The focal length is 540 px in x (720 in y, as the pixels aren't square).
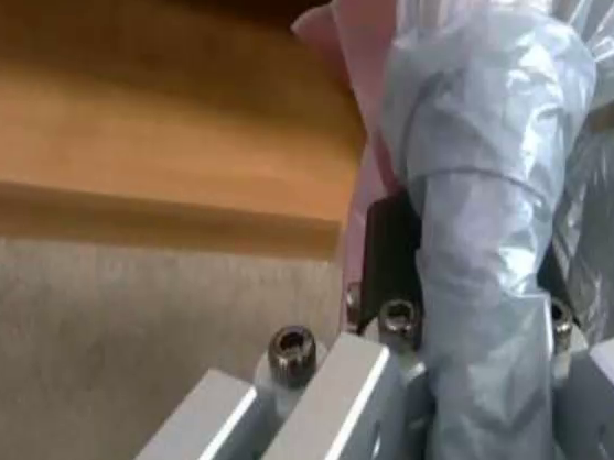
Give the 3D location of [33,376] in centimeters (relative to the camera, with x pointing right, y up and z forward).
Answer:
(-19.8, -8.0, 44.2)

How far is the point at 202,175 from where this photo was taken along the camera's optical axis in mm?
494

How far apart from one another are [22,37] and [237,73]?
0.18m

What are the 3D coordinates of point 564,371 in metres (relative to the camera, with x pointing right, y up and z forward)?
(0.046, -0.019, 0.092)

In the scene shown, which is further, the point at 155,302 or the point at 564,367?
the point at 155,302

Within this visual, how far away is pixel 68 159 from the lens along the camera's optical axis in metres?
0.45

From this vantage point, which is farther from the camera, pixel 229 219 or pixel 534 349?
pixel 229 219

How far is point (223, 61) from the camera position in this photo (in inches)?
22.19

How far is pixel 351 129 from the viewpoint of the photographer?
599mm

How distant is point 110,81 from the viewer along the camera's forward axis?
49.8cm

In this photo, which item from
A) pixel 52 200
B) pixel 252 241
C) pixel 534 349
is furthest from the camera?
pixel 252 241

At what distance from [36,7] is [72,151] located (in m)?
0.12

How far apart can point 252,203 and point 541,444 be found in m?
0.42

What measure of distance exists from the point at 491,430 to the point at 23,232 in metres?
0.46

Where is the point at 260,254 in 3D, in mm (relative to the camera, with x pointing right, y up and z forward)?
(-43, -17, 548)

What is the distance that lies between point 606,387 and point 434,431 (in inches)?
1.17

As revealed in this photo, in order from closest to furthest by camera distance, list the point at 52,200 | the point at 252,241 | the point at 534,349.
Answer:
the point at 534,349, the point at 52,200, the point at 252,241

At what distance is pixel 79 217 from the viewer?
0.47 meters

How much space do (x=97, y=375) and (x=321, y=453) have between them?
419 mm

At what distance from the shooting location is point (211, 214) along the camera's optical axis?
0.49m

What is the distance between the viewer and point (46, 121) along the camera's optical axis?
457 millimetres

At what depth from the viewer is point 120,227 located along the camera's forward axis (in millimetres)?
486
